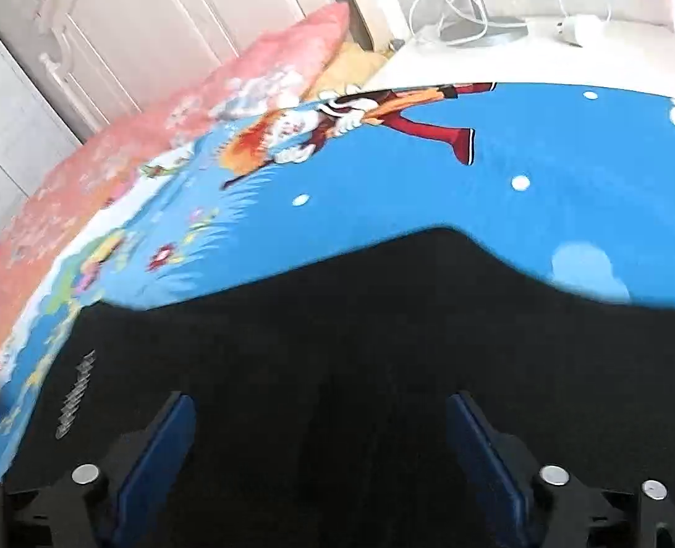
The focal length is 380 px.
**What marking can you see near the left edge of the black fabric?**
There is a small line of pale, unreadable lettering on it.

**Determine the distance from the blue cartoon bedsheet seen at (595, 179) to the spot at pixel (378, 538). Use mm. Reply in plain English.**
They're about 232 millimetres apart.

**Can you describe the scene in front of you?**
A piece of black fabric lies on a bright blue bed cover with a cartoon print, just beyond the two gripper fingers. Pink-red patterned bedding and a pale panelled headboard are at the upper left. A white surface with cables and a grey stand is at the upper right.

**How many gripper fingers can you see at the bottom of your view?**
I can see two gripper fingers.

**The spot at pixel (378, 538): more than 200 millimetres from the lens or not?**
No

